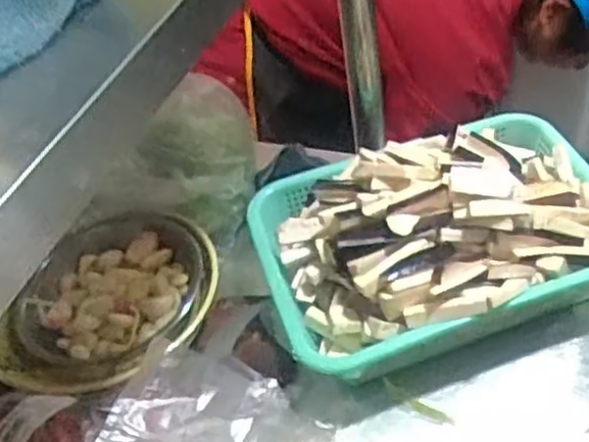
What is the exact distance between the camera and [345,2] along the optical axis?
2.317 ft

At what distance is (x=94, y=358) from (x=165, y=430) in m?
0.151

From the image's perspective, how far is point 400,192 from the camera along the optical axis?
60.3 cm

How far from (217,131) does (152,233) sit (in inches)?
5.09

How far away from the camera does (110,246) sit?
73.7cm

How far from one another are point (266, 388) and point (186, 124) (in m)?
0.299

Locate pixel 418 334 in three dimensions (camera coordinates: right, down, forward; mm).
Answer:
(105, 96, 573)

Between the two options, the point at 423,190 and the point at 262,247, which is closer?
the point at 423,190

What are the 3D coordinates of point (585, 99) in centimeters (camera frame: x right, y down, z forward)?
(68.4, -28.9, 152.9)

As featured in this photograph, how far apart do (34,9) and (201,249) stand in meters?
0.361

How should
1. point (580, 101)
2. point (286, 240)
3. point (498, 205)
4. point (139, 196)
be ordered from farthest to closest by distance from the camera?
point (580, 101), point (139, 196), point (286, 240), point (498, 205)

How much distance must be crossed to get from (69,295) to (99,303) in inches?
1.58

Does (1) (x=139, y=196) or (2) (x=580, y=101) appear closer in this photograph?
(1) (x=139, y=196)

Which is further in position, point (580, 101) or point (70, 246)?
point (580, 101)

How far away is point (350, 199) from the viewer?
0.659 meters

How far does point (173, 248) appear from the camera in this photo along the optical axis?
74.3cm

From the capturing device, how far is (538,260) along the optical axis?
59.0 centimetres

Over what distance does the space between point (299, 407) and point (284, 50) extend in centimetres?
60.2

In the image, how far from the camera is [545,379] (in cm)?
62.3

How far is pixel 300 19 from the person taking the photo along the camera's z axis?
101.2cm

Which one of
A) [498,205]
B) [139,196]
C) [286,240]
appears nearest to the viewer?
[498,205]

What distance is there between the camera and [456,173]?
60.5 centimetres

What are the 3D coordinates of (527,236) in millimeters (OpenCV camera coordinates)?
(210, 14, 593)
